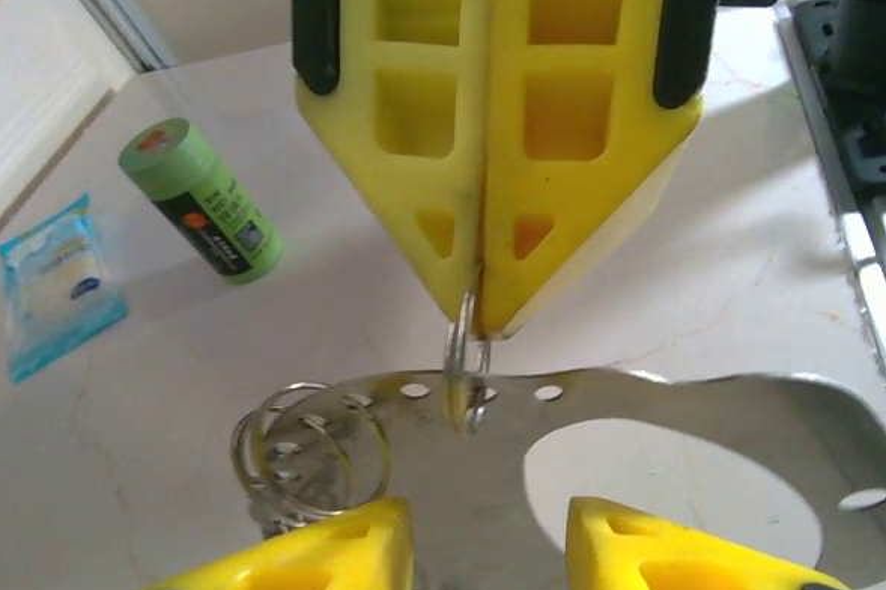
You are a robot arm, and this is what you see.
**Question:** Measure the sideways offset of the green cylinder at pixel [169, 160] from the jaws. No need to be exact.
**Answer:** Something like 0.18 meters left.

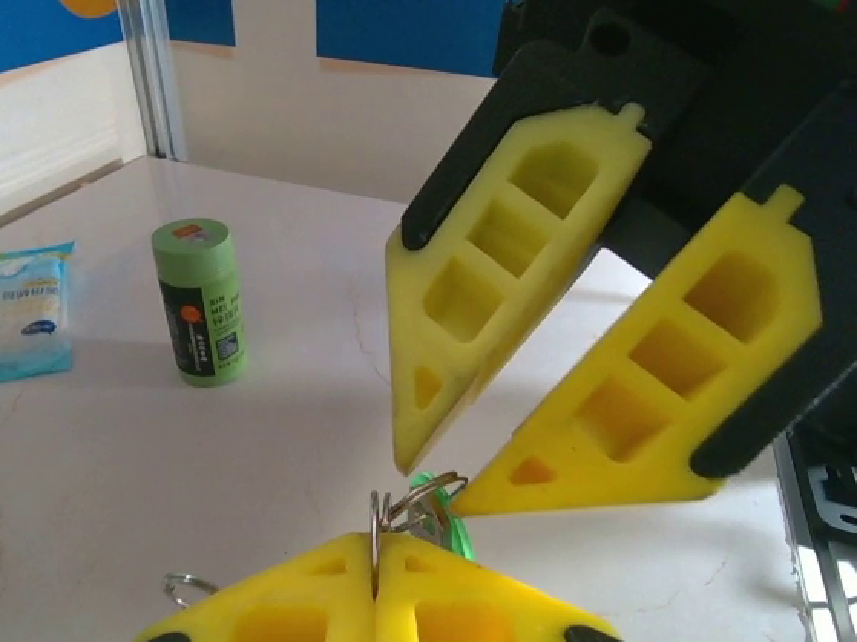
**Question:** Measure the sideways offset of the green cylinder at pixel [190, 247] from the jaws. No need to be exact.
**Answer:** Something like 0.11 meters left.

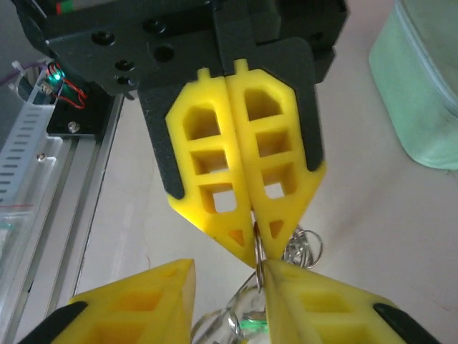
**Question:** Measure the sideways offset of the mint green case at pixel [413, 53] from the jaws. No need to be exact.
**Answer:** Something like 0.21 meters right.

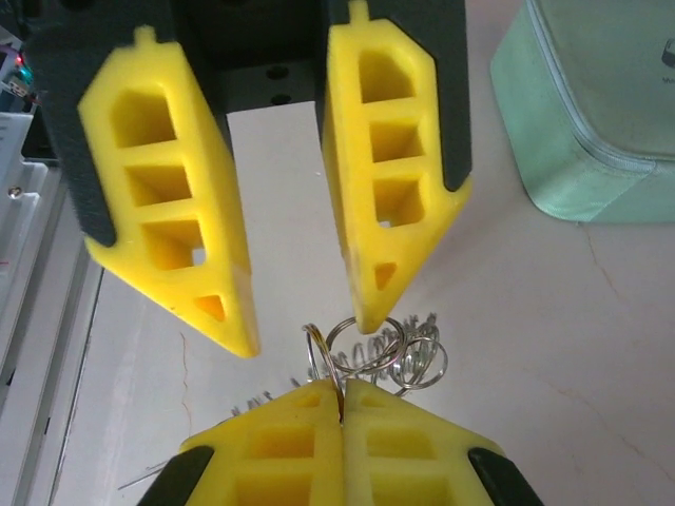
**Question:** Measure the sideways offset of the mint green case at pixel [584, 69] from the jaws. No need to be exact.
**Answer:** Something like 0.20 meters right.

